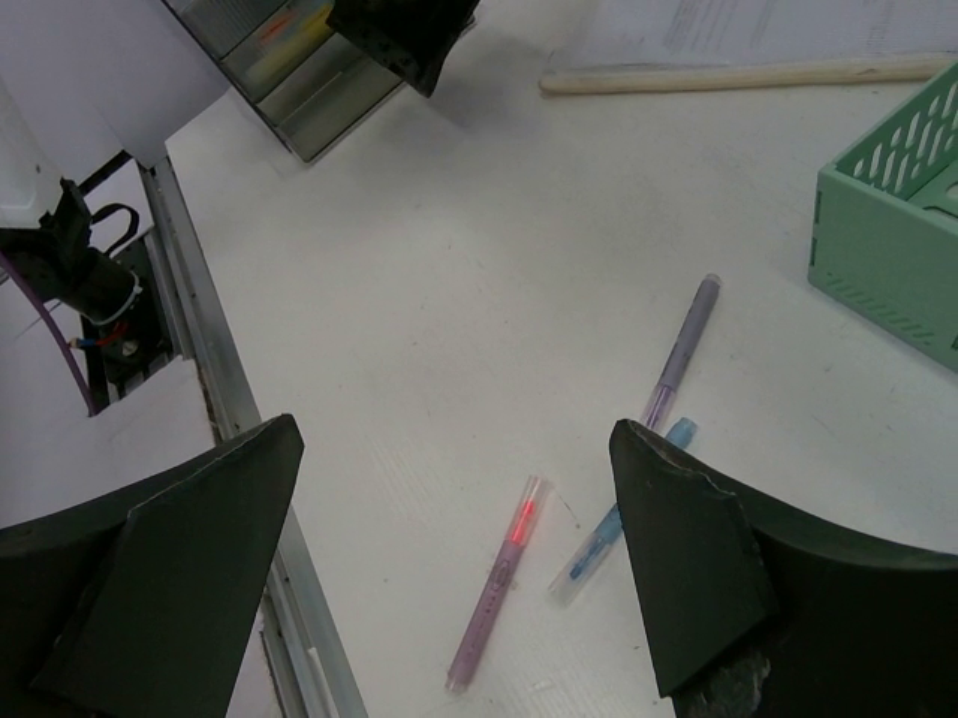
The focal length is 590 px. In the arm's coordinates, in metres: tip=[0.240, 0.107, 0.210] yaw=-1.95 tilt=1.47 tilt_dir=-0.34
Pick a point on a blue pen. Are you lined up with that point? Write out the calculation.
Blue pen: pixel (596, 546)
Where the gripper would land if it went straight down: (601, 591)
Error right in the image ≈ 0.000 m
Error up in the image ≈ 0.021 m
Image right, in the arm's axes = (cos(yaw), sin(yaw)) = (cos(-1.95), sin(-1.95)) = (-0.370, -0.929)
Image up, in the arm's axes = (-sin(yaw), cos(yaw)) = (0.929, -0.370)
Move = error right * image right + error up * image up = 0.000 * (-0.370, -0.929) + 0.021 * (0.929, -0.370) = (0.020, -0.008) m
Goal = tip + move = (0.240, 0.107) + (0.020, -0.008) = (0.260, 0.099) m
Length of the move = sqrt(0.020^2 + (-0.008)^2) = 0.022 m
Lined up (within 0.02 m)? 0.022 >= 0.02, so no
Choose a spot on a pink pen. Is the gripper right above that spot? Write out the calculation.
Pink pen: pixel (536, 489)
Where the gripper would land if it went straight down: (601, 591)
Error right in the image ≈ -0.031 m
Error up in the image ≈ 0.056 m
Image right, in the arm's axes = (cos(yaw), sin(yaw)) = (cos(-1.95), sin(-1.95)) = (-0.370, -0.929)
Image up, in the arm's axes = (-sin(yaw), cos(yaw)) = (0.929, -0.370)
Move = error right * image right + error up * image up = -0.031 * (-0.370, -0.929) + 0.056 * (0.929, -0.370) = (0.063, 0.008) m
Goal = tip + move = (0.240, 0.107) + (0.063, 0.008) = (0.303, 0.115) m
Length of the move = sqrt(0.063^2 + 0.008^2) = 0.064 m
Lined up (within 0.02 m)? 0.064 >= 0.02, so no
